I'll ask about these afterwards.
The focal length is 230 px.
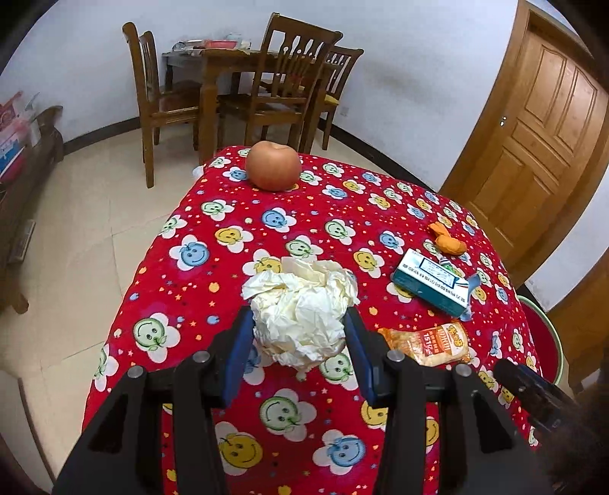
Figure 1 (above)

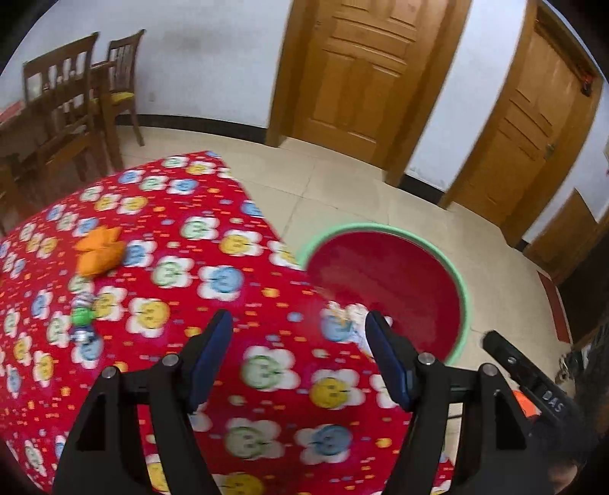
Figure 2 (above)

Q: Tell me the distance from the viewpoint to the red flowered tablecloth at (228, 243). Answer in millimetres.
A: 225
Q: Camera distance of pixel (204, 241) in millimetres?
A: 222
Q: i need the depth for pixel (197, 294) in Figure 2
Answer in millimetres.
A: 184
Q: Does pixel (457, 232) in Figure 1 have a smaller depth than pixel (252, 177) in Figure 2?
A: Yes.
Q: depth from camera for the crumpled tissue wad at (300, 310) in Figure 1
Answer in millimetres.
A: 102
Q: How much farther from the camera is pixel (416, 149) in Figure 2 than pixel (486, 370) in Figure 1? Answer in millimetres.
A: 1110
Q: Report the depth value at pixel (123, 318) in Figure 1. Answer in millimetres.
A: 143
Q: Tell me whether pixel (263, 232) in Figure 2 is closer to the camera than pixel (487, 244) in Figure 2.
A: Yes.
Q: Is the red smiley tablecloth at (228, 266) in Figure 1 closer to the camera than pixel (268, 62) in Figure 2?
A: Yes.
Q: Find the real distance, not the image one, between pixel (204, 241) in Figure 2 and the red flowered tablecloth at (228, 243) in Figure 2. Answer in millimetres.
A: 25
